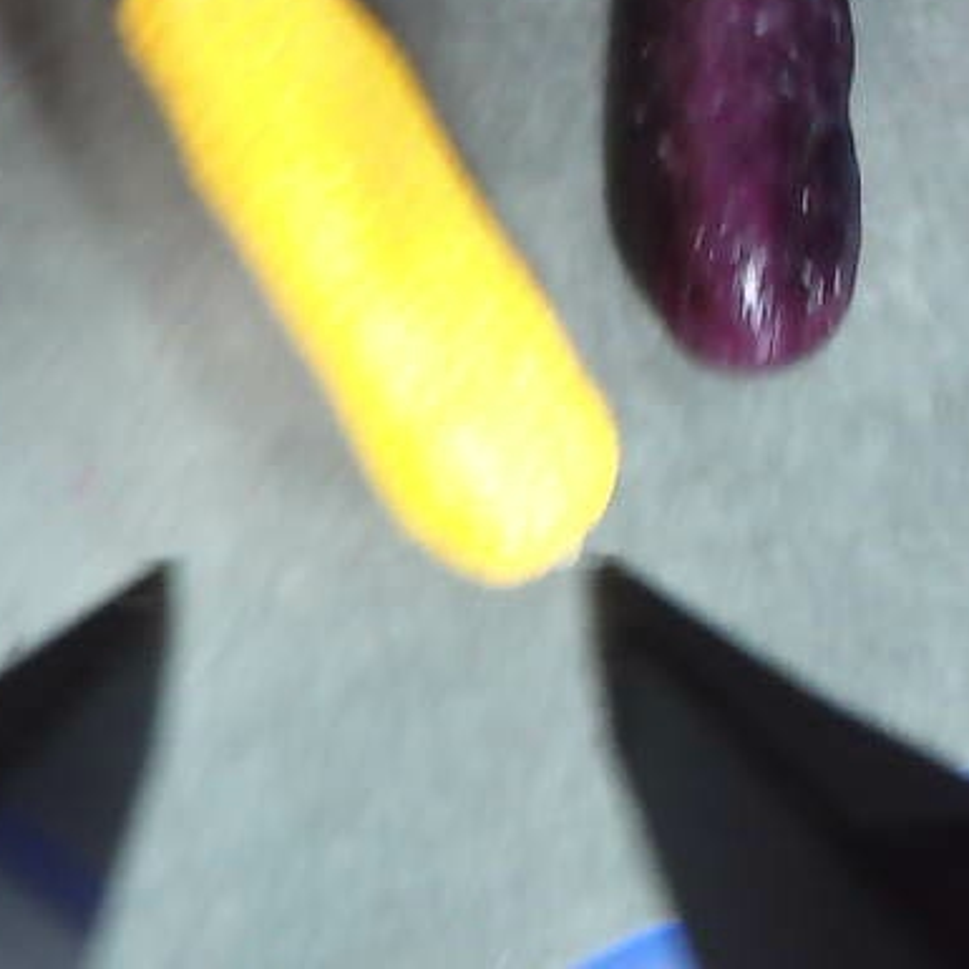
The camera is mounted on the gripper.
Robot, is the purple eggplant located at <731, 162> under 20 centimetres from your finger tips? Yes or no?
yes
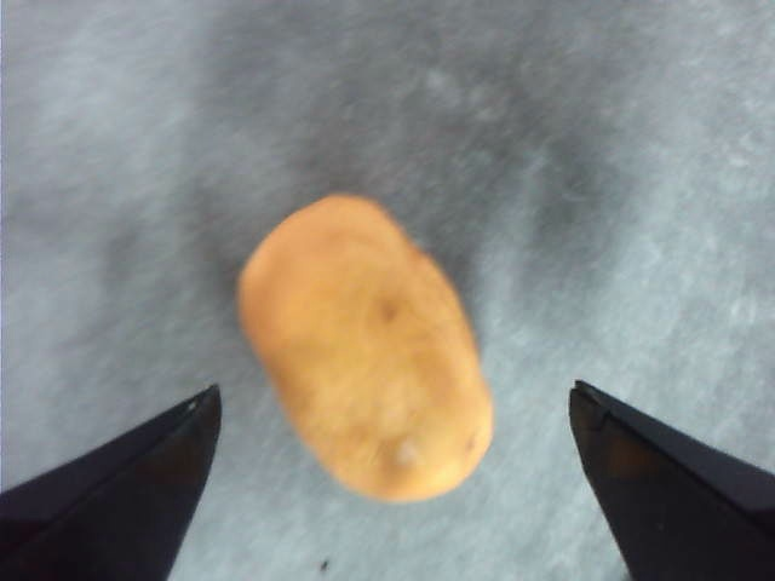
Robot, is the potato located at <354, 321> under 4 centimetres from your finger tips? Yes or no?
yes
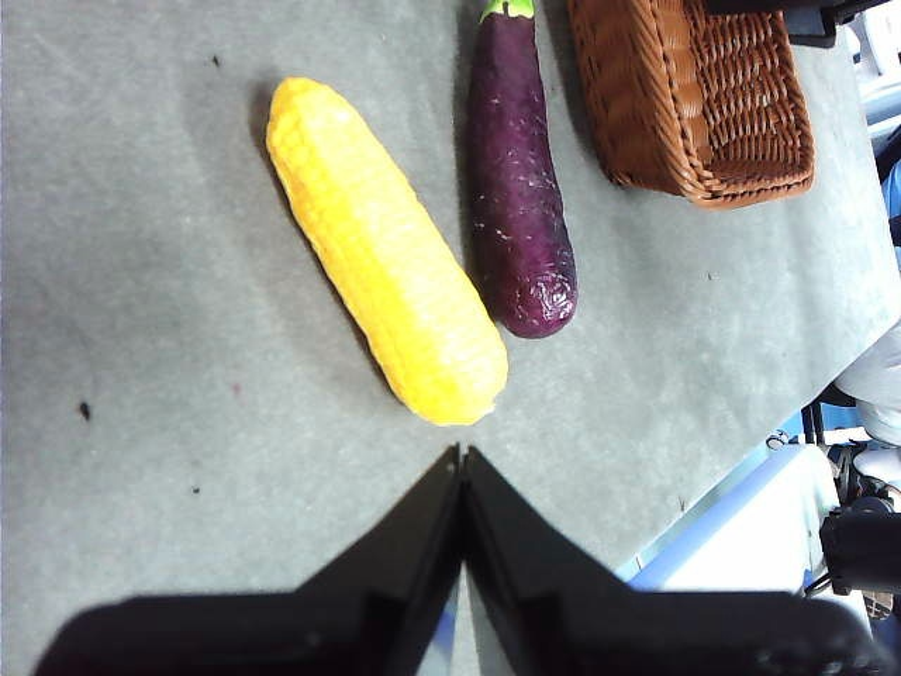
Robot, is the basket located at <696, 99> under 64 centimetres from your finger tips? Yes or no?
yes
